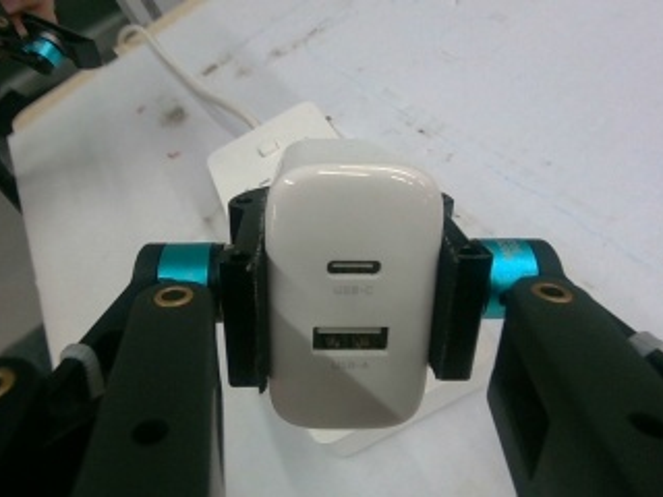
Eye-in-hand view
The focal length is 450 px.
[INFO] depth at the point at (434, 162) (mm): 292
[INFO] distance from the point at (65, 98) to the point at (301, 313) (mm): 541
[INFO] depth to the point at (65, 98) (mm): 498
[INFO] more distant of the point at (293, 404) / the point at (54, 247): point at (54, 247)
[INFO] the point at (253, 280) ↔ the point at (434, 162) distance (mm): 232
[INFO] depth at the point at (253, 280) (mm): 82
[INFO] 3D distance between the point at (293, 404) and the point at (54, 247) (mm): 343
